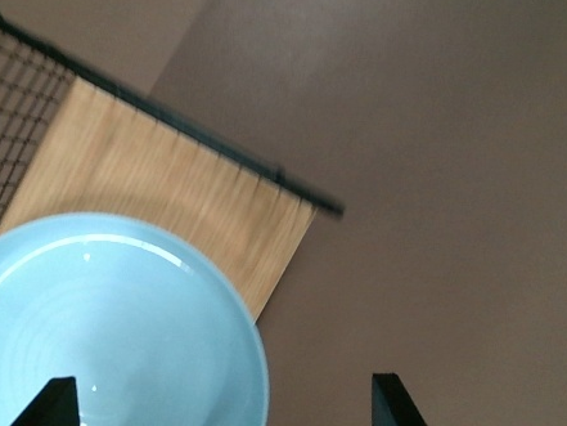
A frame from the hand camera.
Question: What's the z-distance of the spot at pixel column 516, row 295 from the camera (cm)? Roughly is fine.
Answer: 45 centimetres from the camera.

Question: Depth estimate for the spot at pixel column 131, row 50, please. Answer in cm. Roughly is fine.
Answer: Estimated at 42 centimetres.

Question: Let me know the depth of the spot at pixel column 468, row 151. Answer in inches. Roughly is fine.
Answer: Somewhere near 17 inches.

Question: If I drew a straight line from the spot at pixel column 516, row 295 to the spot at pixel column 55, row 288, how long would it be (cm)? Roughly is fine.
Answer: Close to 38 centimetres.

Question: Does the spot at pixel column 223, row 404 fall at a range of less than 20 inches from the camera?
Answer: yep

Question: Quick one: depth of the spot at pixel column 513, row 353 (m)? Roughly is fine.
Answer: Roughly 0.45 metres.

